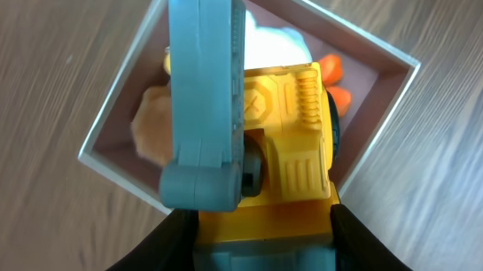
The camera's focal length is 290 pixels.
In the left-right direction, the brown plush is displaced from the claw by nine centimetres left.
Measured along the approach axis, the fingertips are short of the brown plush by thirteen centimetres.
